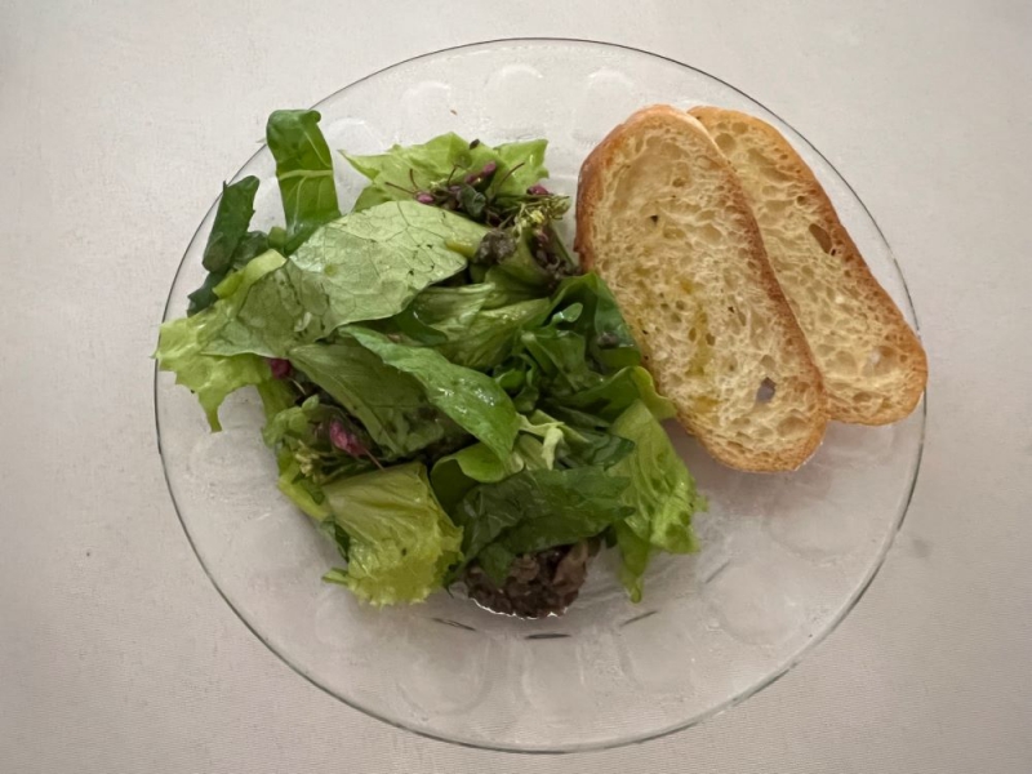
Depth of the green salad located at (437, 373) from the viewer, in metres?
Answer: 0.354
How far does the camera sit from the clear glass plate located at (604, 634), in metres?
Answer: 0.380
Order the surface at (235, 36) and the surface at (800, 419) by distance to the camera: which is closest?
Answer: surface at (800, 419)
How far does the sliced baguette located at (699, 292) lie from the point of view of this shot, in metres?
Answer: 0.406
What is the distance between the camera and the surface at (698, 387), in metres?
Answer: 0.400
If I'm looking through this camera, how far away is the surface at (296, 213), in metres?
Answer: 0.399
